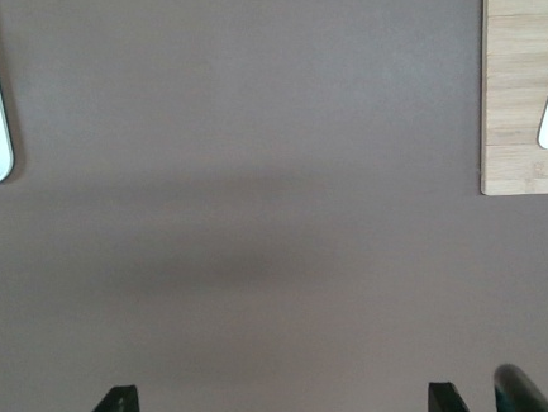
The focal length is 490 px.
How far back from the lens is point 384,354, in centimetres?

Around 57.5 cm.

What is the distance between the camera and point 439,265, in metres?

Around 0.549 m.

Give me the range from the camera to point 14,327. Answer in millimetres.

Around 619 mm.

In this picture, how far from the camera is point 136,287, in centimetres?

Around 59.3 cm.

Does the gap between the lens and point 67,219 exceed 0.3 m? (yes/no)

Yes.

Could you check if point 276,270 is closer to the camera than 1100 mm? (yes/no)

Yes.

